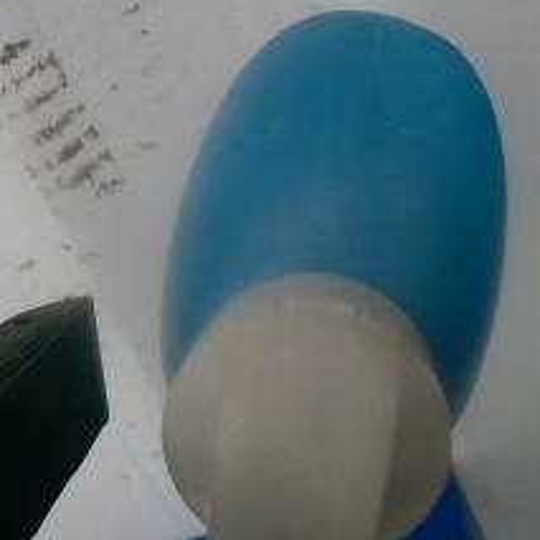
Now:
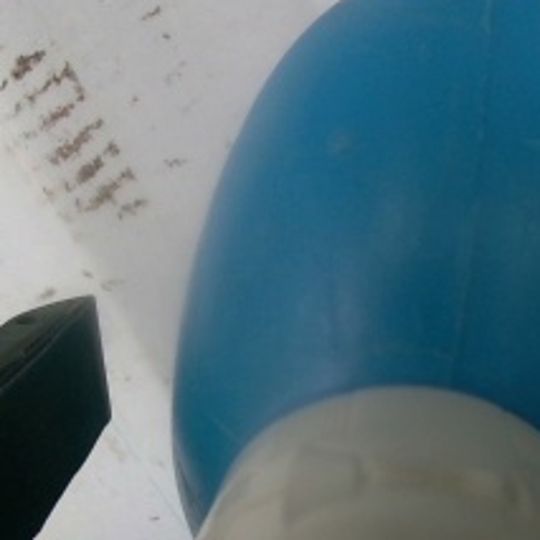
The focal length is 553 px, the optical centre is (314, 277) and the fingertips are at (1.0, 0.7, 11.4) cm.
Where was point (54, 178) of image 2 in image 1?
[36, 157]
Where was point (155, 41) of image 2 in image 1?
[134, 36]
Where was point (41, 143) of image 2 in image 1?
[25, 124]
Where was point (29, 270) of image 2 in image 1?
[10, 242]
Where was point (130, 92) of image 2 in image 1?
[110, 81]
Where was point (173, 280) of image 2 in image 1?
[146, 253]
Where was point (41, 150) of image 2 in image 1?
[25, 131]
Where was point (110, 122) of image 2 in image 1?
[90, 108]
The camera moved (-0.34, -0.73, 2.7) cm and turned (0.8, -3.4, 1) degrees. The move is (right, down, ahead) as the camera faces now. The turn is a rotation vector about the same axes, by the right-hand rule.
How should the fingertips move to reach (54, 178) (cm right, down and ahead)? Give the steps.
Same point in image 1: (36, 157)
Lens distortion: small
With the camera's turn undone = (36, 157) rotated by (-0.8, 3.4, -1) degrees = (75, 173)
Disparity in x = 75 - 54 = 21 px
Pixels from centre = 75 - 314 = -239 px
Depth = (focal length * move right - pixels from centre * move ahead) / disparity = (553 * (-0.34) - (-239) * 2.7) / 21 = (-188.02 - (-645.3)) / 21 = 457.28 / 21 = 21.8 cm
Right of the camera ~ -10.4 cm
Down from the camera ~ -3.9 cm
From the fingertips = (right, down, depth) - fingertips = (-10.4, -3.9, 21.8) - (1.0, 0.7, 11.4) = (-11.4, -4.6, 10.4) cm
Would closing now pinch that exact spot? no
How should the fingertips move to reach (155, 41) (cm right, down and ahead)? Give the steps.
Same point in image 1: (134, 36)
Lens distortion: small, but the parallax is too slight for a reliable depth
Depth ~ 20.2 cm
Right of the camera = (x - centre x) * depth / focal length = (155 - 314) * 20.2 / 553 = -5.8 cm
Down from the camera = (y - centre y) * depth / focal length = (41 - 277) * 20.2 / 553 = -8.6 cm
From the fingertips = (right, down, depth) - fingertips = (-5.8, -8.6, 20.2) - (1.0, 0.7, 11.4) = (-6.8, -9.3, 8.8) cm
Would closing now pinch that exact spot? no
